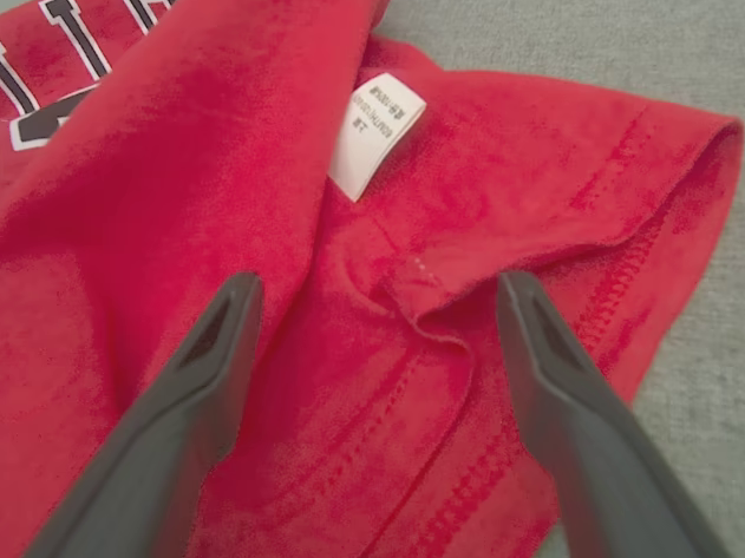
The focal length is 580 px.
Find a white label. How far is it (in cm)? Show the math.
Position in the image: (379, 131)
Edges: (331, 178), (403, 83)
Span in the image = √((403 − 331)² + (178 − 83)²) = 119 px
Real span ≈ 3.0 cm
Depth = focal length × real span / span in the image = 580 × 3.0 / 119 = 14.6 cm
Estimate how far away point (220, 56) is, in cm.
14.7
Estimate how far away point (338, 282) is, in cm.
12.6
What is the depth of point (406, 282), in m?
0.114
